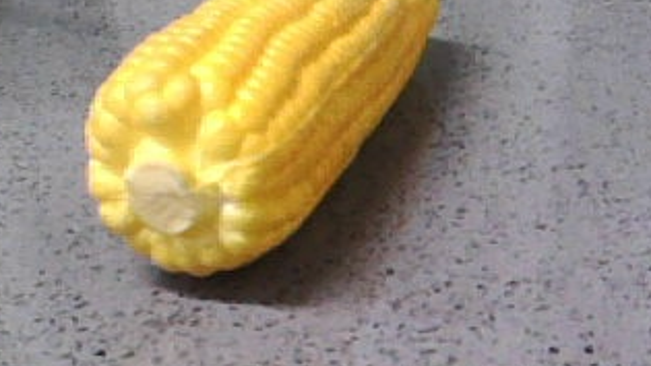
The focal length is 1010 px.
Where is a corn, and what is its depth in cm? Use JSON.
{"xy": [267, 92], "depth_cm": 20.7}
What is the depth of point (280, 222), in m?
0.214
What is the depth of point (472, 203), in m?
0.262
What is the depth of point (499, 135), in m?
0.294
